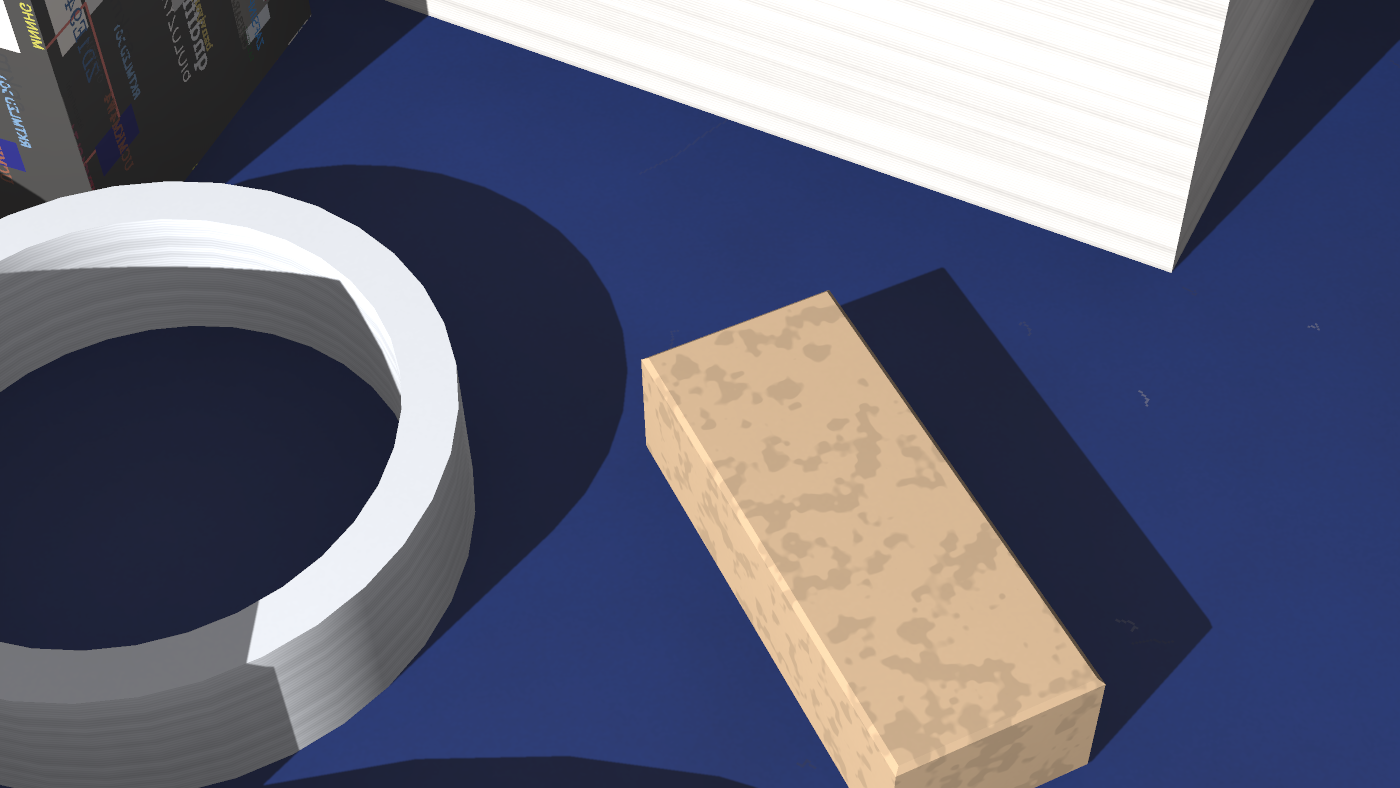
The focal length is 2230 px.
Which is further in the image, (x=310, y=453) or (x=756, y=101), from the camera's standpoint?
(x=756, y=101)

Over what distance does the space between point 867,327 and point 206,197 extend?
0.103m

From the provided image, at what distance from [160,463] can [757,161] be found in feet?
0.359

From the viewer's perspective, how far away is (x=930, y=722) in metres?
0.277

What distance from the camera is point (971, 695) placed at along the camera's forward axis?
0.279 m

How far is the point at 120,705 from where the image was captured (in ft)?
0.916

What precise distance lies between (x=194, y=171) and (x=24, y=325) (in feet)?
0.154

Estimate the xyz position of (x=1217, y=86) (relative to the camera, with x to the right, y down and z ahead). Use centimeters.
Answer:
(7.6, -4.5, 32.8)

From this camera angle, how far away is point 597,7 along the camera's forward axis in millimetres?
373

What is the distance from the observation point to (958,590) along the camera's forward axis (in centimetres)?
28.9

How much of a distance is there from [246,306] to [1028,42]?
4.95 inches

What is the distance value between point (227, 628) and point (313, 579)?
0.013m

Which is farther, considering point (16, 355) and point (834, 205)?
point (834, 205)

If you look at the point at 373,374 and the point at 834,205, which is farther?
the point at 834,205

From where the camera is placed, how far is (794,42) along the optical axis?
0.357 meters

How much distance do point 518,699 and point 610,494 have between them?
0.121 ft

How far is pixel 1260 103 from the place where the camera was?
0.377 m

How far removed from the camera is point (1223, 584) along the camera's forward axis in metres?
0.315

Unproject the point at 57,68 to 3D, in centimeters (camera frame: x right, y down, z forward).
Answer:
(-9.4, -4.7, 32.5)

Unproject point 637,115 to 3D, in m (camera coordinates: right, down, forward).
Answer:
(-0.011, -0.047, 0.378)

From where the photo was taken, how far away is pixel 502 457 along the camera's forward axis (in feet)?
1.089

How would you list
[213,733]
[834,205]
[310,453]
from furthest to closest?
[834,205], [310,453], [213,733]

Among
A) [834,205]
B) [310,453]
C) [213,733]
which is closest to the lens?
[213,733]
